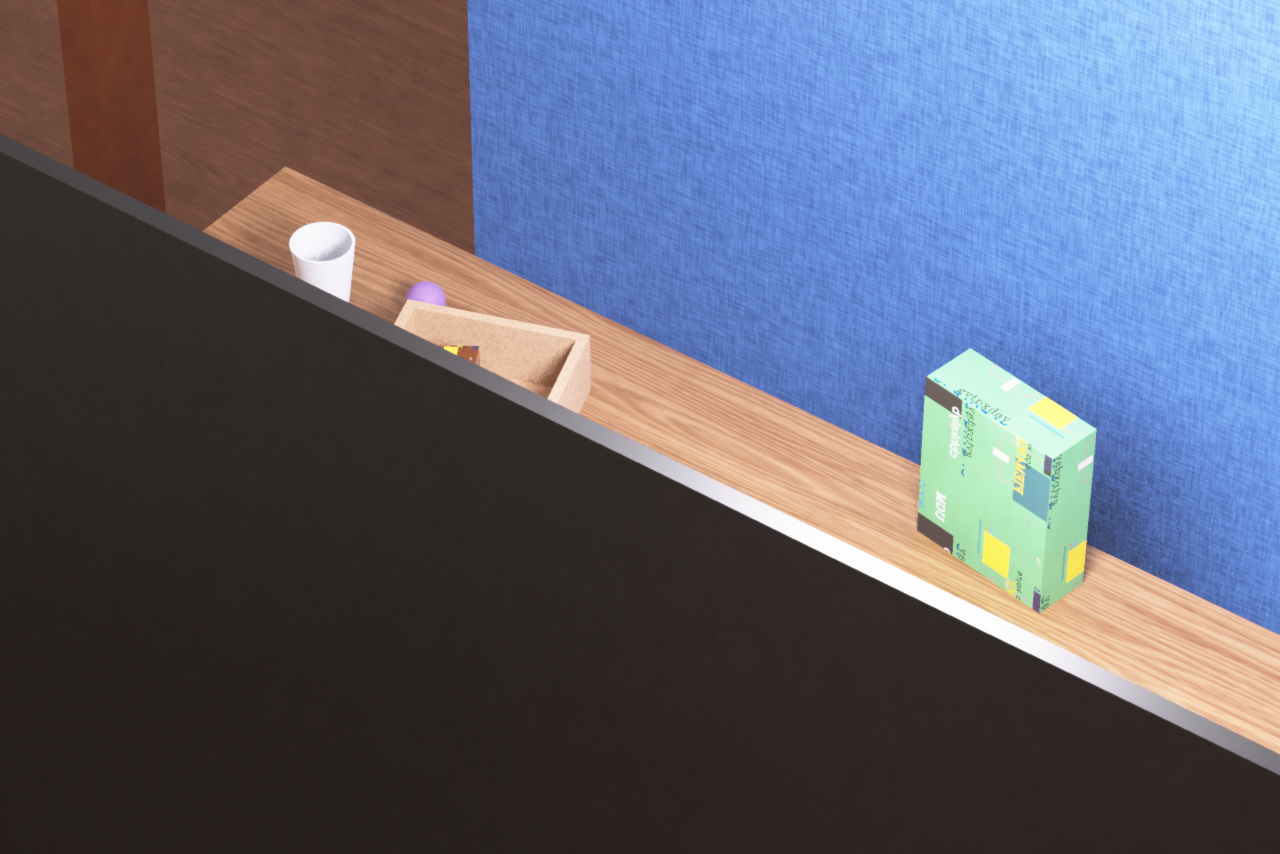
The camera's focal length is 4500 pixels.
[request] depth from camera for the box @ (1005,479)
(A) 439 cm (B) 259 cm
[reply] (A) 439 cm
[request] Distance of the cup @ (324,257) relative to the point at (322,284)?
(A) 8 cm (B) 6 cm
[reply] (B) 6 cm
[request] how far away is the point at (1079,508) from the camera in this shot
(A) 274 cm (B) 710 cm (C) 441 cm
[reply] (C) 441 cm
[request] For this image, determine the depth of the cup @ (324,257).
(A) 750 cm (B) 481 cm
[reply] (B) 481 cm
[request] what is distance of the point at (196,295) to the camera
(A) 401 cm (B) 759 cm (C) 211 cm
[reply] (A) 401 cm
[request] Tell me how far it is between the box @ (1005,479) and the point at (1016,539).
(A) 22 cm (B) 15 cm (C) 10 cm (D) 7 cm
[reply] (D) 7 cm
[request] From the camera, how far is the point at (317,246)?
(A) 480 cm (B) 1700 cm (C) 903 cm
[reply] (A) 480 cm
